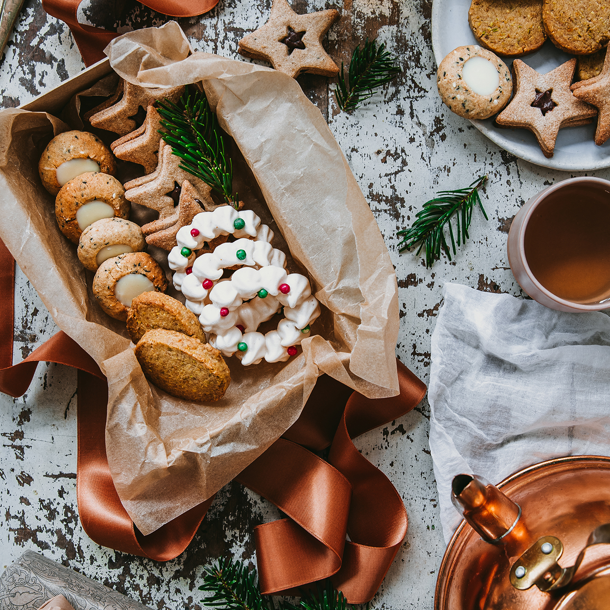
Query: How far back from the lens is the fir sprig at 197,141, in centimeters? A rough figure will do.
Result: 58 centimeters.
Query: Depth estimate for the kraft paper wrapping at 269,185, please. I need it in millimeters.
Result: 565 millimeters.
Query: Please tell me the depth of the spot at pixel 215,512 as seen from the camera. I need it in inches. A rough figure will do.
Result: 24 inches.
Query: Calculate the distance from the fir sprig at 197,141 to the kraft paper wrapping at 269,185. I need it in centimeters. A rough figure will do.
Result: 5 centimeters.
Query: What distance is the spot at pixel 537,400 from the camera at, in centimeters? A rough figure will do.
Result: 60 centimeters.
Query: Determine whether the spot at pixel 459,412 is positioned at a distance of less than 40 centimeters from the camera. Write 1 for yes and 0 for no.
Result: 0
